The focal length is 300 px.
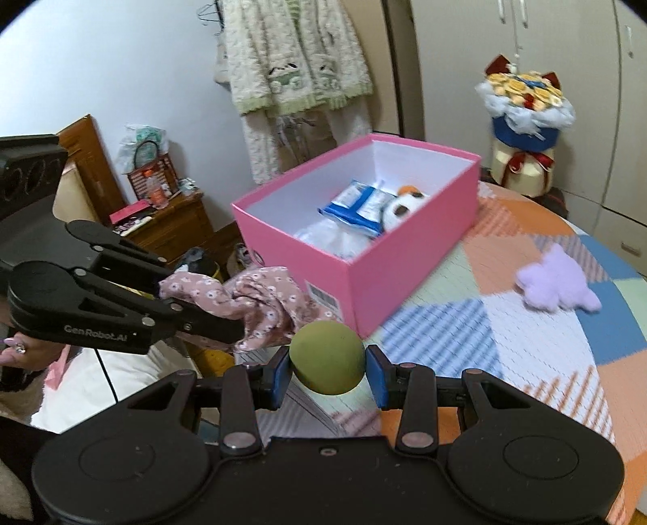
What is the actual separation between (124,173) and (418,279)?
1416mm

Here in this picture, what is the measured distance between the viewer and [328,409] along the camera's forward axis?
0.261 m

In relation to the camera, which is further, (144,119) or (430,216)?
(144,119)

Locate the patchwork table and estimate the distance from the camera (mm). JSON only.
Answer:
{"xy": [538, 343], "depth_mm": 263}

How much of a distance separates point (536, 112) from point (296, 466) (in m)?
0.801

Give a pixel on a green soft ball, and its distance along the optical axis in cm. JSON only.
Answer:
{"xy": [327, 357], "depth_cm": 12.7}

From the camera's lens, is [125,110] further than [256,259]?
Yes

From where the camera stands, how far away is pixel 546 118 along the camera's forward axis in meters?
0.486

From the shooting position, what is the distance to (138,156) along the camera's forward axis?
43.14 inches

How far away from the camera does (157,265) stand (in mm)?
192

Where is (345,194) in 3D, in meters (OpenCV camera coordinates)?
(0.026, -0.126, 0.399)

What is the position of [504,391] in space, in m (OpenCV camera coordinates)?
(0.054, 0.032, 0.076)

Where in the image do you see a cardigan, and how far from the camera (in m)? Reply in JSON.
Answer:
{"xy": [291, 60], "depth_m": 0.832}

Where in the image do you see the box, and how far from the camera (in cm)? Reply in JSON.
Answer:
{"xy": [404, 278], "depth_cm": 31.7}

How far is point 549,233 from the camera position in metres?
0.392

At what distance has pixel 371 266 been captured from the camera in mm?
259

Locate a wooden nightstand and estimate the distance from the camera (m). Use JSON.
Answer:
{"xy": [170, 226], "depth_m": 1.127}

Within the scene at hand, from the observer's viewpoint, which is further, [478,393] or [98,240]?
[98,240]

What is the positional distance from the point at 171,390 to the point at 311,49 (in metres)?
1.199

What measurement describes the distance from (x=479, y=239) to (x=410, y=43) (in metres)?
1.105

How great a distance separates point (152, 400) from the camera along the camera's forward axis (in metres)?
0.071

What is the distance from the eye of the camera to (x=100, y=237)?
0.168 metres
